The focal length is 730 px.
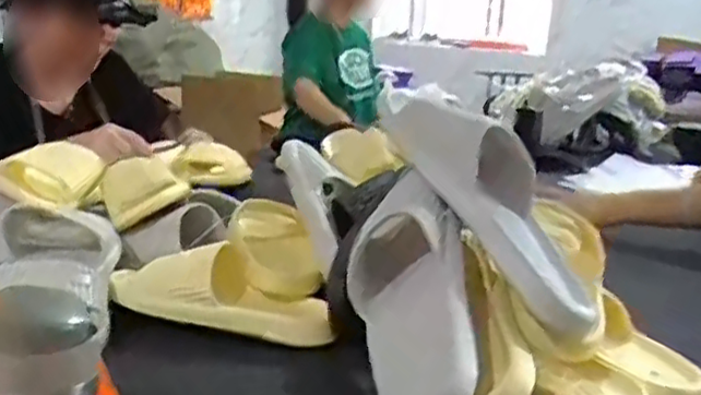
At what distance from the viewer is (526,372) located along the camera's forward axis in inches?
21.50

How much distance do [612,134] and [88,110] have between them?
1224 millimetres

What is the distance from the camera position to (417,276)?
59.1 cm

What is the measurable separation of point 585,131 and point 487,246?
1.350 metres

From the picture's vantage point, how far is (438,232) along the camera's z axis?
613 millimetres

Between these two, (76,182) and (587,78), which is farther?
(587,78)

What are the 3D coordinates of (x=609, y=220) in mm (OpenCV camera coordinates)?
(425, 38, 1196)

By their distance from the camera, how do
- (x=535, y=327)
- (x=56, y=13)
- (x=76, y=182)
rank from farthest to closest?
(x=56, y=13) → (x=76, y=182) → (x=535, y=327)

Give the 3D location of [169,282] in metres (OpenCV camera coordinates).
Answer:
(-0.180, 0.084, 0.727)

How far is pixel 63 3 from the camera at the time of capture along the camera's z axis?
4.251ft

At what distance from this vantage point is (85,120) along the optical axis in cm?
142.6

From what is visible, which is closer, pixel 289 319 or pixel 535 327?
pixel 535 327

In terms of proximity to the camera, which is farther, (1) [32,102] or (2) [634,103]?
(2) [634,103]

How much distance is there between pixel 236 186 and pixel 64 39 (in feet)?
1.382

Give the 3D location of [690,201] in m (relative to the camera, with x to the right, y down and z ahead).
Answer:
(0.519, 0.006, 1.115)

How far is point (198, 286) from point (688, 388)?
45.0 centimetres

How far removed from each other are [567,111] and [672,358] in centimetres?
130.5

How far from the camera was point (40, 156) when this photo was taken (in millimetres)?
879

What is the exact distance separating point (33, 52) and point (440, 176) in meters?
0.983

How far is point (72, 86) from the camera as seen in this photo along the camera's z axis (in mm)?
1391

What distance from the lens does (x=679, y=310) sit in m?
1.292

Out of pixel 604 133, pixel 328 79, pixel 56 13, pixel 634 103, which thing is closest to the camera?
pixel 56 13

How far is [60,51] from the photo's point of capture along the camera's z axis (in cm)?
134.2
